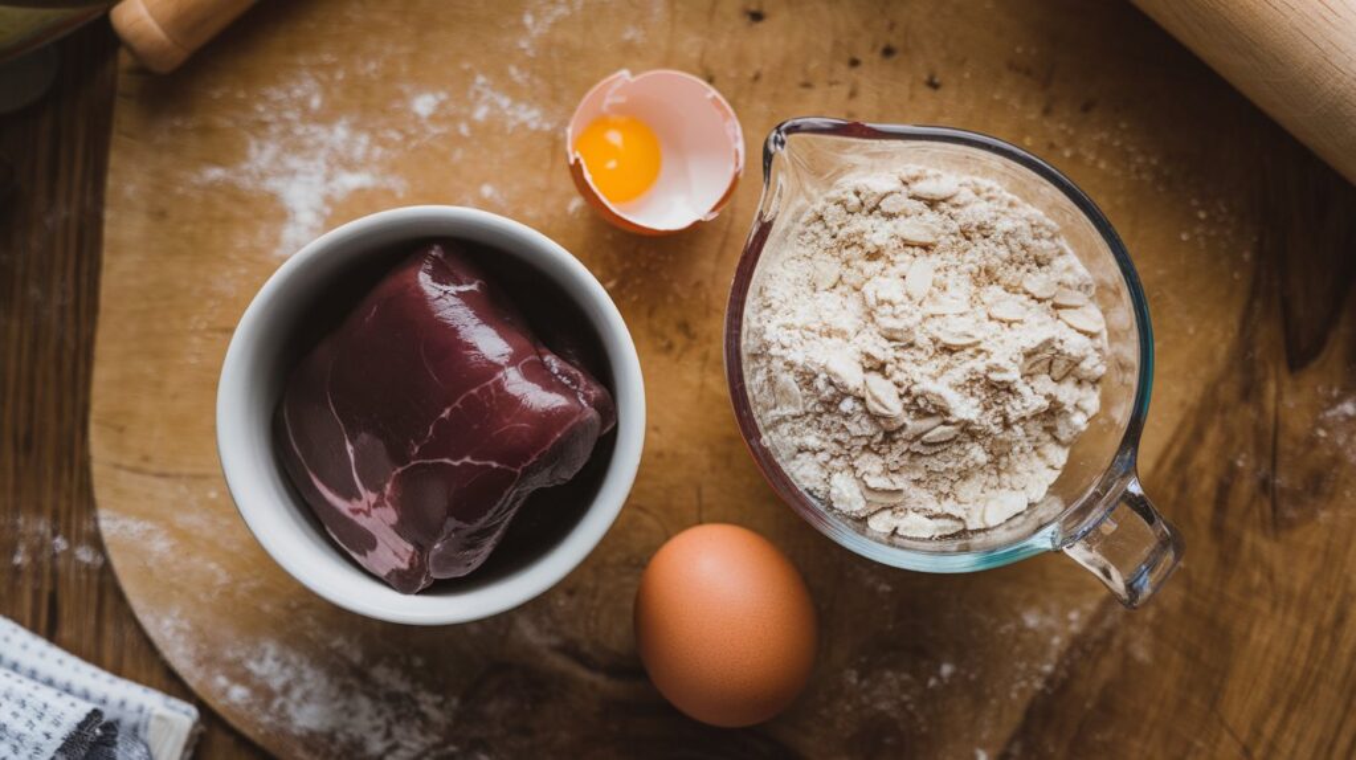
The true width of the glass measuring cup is 11.7 centimeters.
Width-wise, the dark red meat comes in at 7.3 centimeters.
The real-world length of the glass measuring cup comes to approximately 16.3 centimeters.
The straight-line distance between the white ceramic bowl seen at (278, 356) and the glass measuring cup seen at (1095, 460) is 22.8 centimeters.
